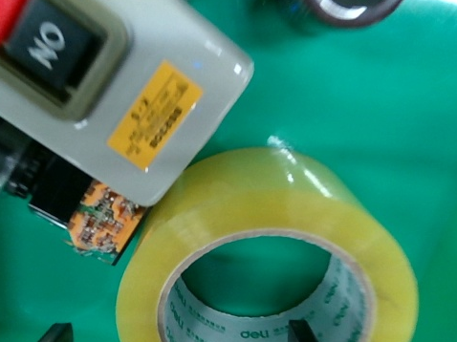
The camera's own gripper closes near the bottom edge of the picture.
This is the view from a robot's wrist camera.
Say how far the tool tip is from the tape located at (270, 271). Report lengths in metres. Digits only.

0.051

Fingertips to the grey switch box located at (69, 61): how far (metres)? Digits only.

0.120

